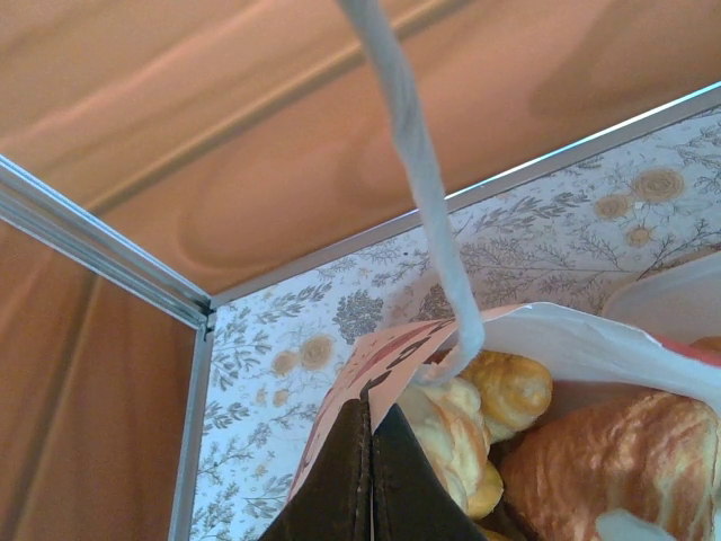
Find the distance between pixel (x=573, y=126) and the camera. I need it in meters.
0.457
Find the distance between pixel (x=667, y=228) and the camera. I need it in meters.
0.361
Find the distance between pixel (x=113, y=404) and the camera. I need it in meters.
0.475
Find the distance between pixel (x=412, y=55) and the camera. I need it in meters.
0.389
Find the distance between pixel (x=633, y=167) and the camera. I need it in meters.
0.404
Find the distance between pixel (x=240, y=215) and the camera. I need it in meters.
0.517
